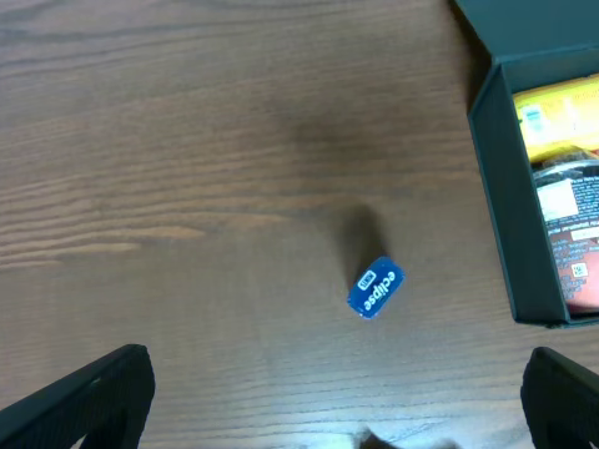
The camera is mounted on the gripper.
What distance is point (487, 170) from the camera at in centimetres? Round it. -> 32 cm
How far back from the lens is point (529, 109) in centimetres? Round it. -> 28 cm
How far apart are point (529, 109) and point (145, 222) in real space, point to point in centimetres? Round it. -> 33 cm
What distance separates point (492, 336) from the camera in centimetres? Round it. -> 31 cm
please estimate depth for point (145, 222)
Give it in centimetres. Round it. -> 37 cm
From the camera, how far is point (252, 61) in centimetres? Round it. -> 39 cm
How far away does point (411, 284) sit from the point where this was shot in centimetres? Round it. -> 32 cm
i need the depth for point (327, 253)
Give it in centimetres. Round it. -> 34 cm
